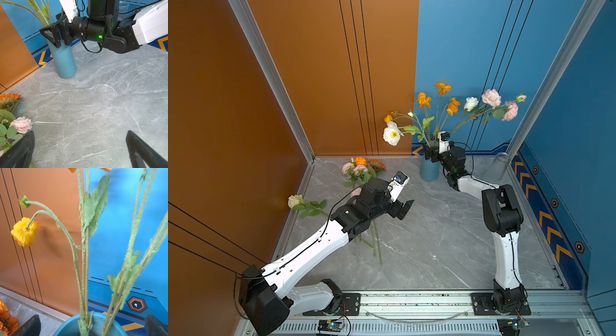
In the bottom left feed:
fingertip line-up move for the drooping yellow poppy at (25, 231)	left: 14.3 cm, then up: 3.3 cm
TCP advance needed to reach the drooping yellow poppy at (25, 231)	16.9 cm
